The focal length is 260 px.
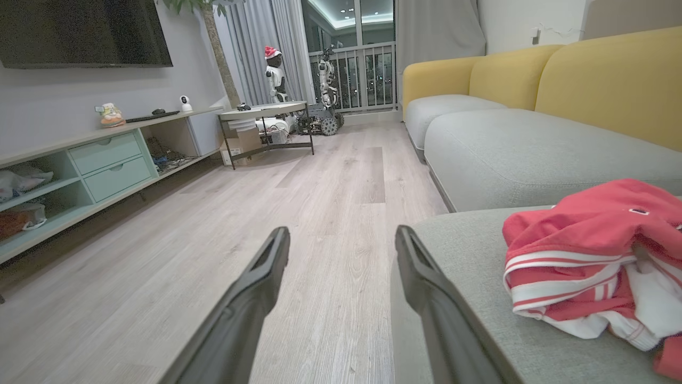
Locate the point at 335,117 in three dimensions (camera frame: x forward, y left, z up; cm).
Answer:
(336.3, 6.7, 93.4)

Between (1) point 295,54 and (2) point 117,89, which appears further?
(1) point 295,54

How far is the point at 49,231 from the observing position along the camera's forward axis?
3.721 ft

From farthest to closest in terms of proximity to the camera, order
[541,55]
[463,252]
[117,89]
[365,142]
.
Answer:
[365,142] → [117,89] → [541,55] → [463,252]

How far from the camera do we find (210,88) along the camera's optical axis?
2762 millimetres

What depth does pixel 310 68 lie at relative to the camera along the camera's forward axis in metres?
3.606

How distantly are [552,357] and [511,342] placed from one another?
0.033m

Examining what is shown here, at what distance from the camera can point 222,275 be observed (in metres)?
0.982

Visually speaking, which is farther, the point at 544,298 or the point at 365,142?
the point at 365,142

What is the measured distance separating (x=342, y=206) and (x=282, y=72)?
260.9 centimetres

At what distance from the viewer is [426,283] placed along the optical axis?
0.290 feet

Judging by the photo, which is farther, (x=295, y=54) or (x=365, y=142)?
(x=295, y=54)

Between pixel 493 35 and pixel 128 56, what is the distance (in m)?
3.238

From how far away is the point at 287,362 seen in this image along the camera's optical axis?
63.8cm

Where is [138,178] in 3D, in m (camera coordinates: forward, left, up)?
(1.578, 1.211, 0.081)

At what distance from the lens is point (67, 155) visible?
3.976 ft

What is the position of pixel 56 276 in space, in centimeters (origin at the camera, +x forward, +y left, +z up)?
(110.2, 123.2, -36.6)

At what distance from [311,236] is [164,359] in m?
0.635

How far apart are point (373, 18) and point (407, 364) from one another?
403.0 cm

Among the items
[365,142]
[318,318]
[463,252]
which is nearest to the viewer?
[463,252]

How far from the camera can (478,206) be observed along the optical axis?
30.23 inches

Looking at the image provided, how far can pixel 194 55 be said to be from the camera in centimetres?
255.1

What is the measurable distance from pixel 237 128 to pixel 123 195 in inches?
40.75
